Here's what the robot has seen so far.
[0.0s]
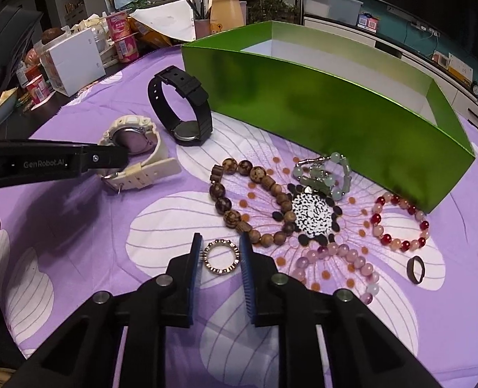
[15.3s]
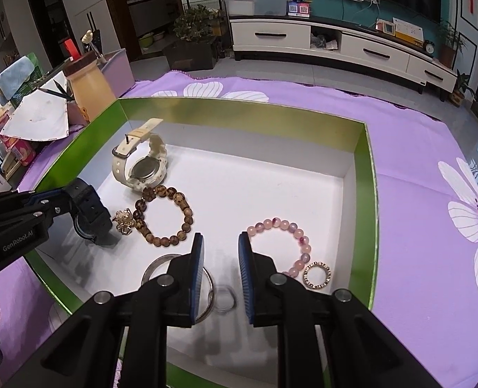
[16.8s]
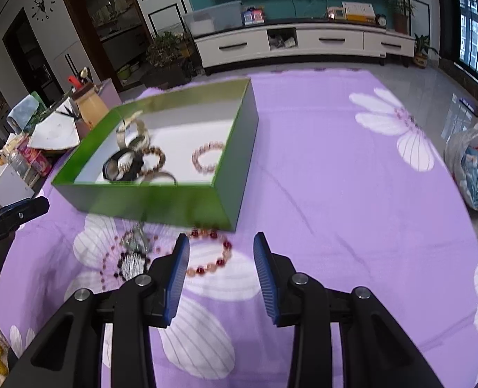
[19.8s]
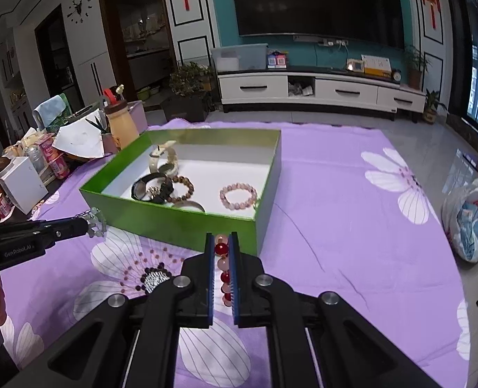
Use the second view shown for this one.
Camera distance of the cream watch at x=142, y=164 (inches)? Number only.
8.6
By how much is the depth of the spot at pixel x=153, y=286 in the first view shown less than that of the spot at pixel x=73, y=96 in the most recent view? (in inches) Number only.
108.8
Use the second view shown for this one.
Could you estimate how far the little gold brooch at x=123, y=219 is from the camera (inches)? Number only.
7.4
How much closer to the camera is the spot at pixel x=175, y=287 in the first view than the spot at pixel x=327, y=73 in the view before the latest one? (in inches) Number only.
13.2
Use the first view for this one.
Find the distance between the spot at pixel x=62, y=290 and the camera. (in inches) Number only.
4.1
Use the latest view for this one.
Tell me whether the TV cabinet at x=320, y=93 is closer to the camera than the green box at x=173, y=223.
no
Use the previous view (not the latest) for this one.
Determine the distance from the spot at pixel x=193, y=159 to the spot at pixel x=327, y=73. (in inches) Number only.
14.9
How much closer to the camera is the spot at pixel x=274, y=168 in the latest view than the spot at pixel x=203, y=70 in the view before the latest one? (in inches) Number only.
57.5
